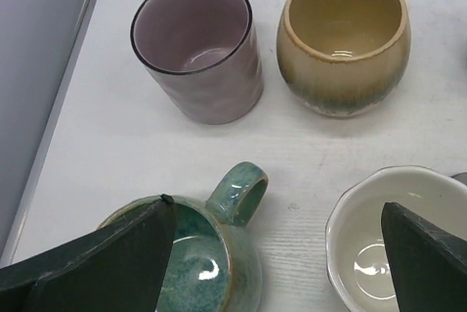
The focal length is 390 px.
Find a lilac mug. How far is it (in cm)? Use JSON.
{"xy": [191, 28], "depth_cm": 32.8}
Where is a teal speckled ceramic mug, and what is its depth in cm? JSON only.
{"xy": [209, 296], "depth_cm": 28.0}
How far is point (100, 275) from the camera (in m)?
0.093
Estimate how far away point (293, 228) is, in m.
0.301
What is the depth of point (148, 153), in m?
0.335
